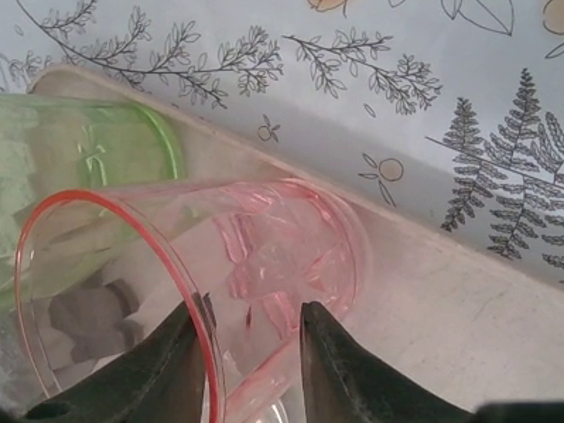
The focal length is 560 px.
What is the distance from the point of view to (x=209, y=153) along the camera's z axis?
22.8 centimetres

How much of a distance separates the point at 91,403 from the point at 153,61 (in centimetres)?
18.8

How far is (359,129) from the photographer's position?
7.71 inches

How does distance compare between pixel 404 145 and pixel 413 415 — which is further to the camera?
pixel 404 145

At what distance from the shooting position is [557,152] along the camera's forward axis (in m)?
0.166

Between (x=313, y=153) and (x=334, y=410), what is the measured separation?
0.445 feet

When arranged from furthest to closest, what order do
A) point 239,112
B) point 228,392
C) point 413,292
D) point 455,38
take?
1. point 239,112
2. point 413,292
3. point 455,38
4. point 228,392

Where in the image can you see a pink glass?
[257, 255]

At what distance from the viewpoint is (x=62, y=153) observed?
179 mm

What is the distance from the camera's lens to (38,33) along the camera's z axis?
27.1cm

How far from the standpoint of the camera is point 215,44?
21.9cm

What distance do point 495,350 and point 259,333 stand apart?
0.092 meters

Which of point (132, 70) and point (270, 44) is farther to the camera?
point (132, 70)

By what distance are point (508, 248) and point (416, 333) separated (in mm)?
44

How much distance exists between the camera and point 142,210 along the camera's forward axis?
0.124 meters

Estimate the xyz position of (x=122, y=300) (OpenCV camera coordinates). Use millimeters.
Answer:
(-80, 44, 272)

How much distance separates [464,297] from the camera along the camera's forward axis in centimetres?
18.6

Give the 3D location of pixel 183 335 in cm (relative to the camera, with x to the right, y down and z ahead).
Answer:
(-2.0, 2.5, 11.0)
